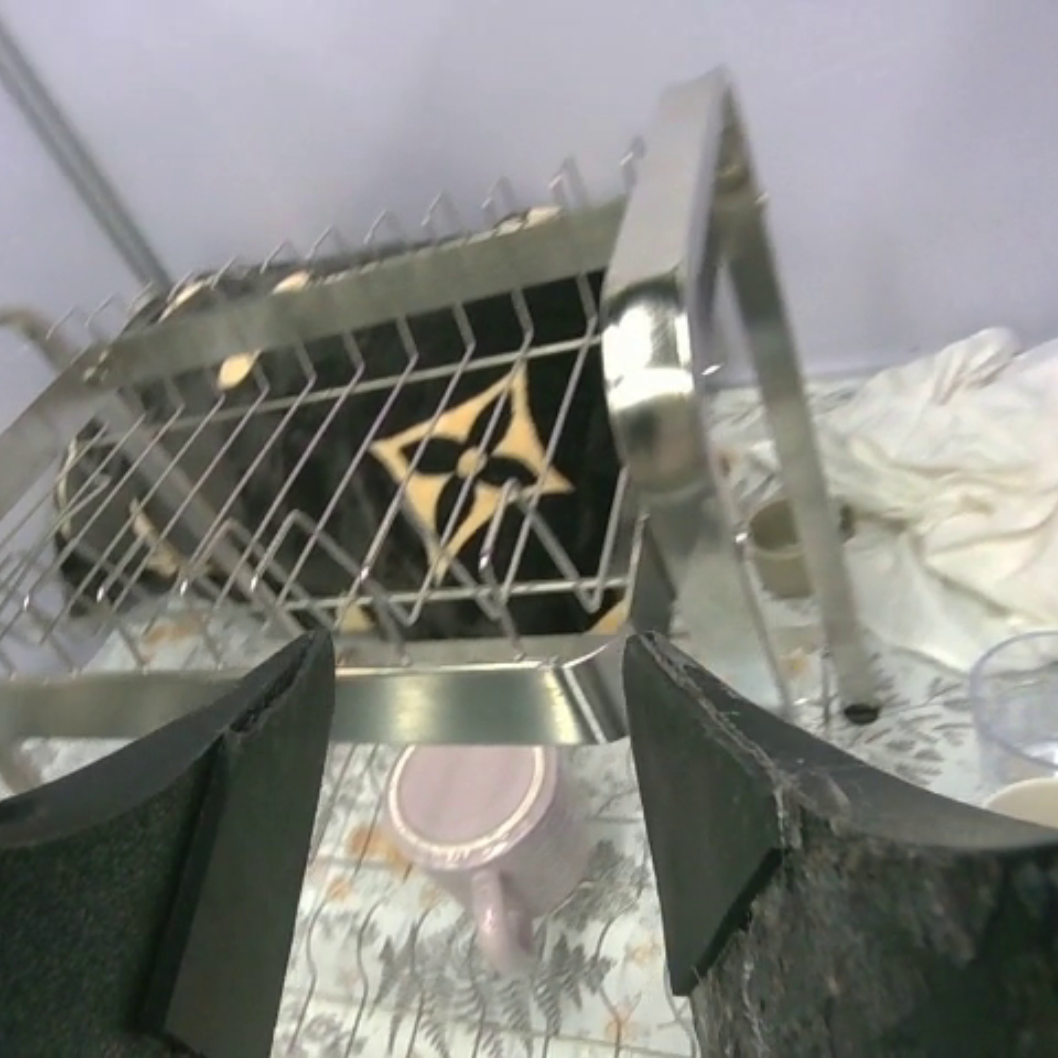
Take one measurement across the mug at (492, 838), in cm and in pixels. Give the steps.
Real size ≈ 8.4 cm
Endpoints: (438, 882), (565, 781)
Apparent size = √((565 − 438)² + (882 − 781)²) = 162 px
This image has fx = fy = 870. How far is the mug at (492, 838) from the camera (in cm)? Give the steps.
Depth = focal length × real size / apparent size = 870 × 8.4 / 162 = 45.1 cm
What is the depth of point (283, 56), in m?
0.806
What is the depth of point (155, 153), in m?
0.943
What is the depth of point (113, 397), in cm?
51.8
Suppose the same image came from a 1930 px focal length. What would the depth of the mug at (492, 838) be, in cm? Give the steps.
Depth = focal length × real size / apparent size = 1930 × 8.4 / 162 = 100.1 cm
